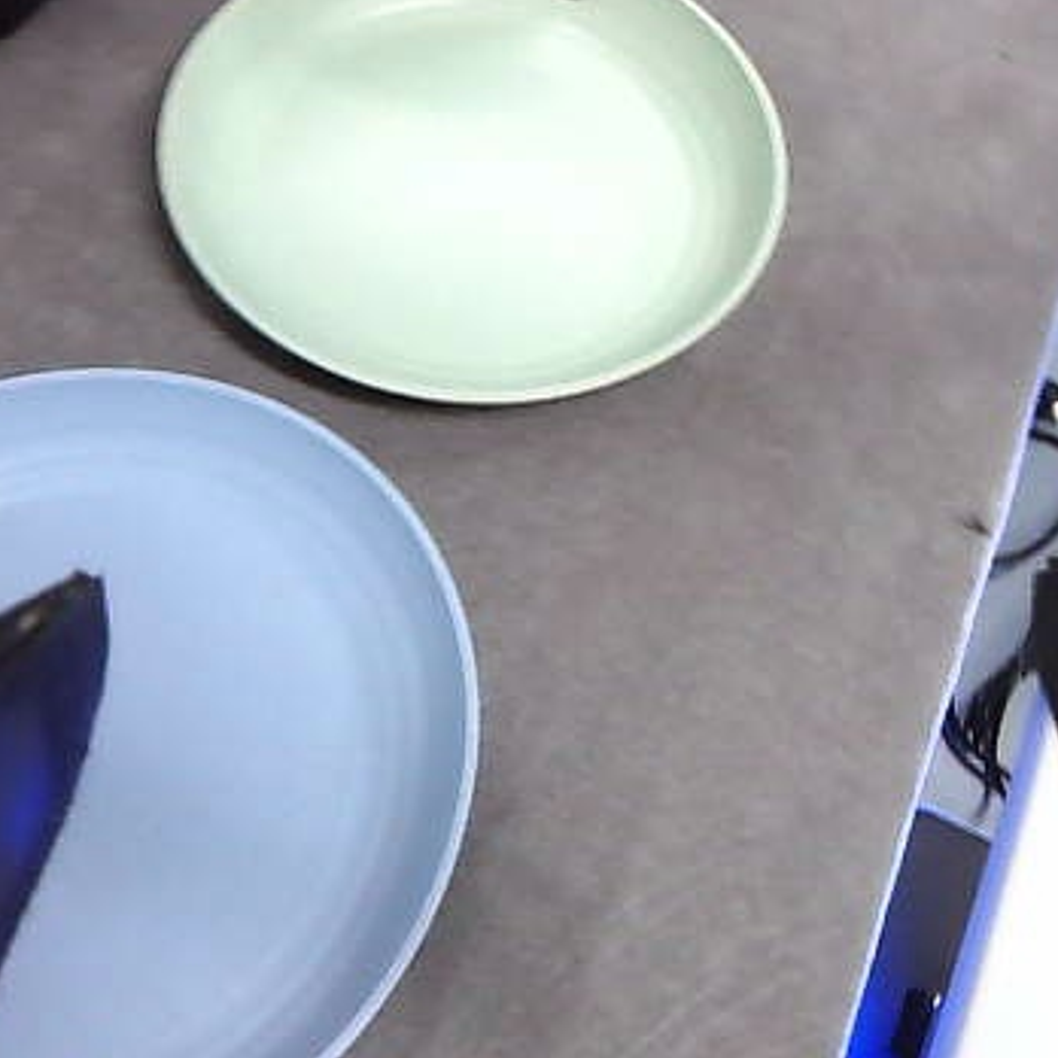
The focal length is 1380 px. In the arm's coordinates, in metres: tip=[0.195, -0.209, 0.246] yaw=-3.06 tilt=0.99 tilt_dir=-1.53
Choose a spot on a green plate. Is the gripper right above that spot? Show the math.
Green plate: at (472, 186)
Where the gripper would land: (513, 1048)
Error right in the picture ~ -0.020 m
Error up in the picture ~ 0.258 m
Picture right, in the arm's axes = (cos(yaw), sin(yaw)) = (cos(-3.06), sin(-3.06)) = (-0.997, -0.082)
Picture up, in the arm's axes = (-sin(yaw), cos(yaw)) = (0.082, -0.997)
Move = error right * picture right + error up * picture up = -0.020 * (-0.997, -0.082) + 0.258 * (0.082, -0.997) = (0.041, -0.256) m
Goal = tip + move = (0.195, -0.209) + (0.041, -0.256) = (0.236, -0.465) m
Length of the move = sqrt(0.041**2 + (-0.256)**2) = 0.259 m
Lined up (within 0.02 m)? 0.259 >= 0.02, so no
